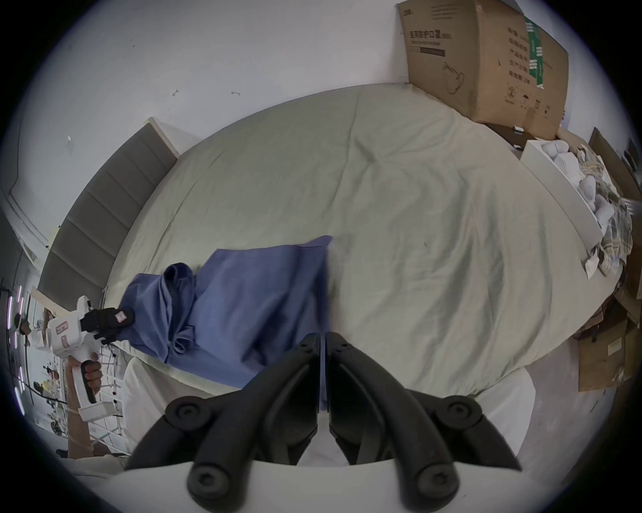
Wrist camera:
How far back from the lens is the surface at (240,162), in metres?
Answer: 0.474 m.
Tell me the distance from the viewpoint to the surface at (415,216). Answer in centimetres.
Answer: 24.5 cm.
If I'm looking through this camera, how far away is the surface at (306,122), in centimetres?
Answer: 51.0 cm.
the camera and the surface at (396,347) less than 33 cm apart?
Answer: Yep.
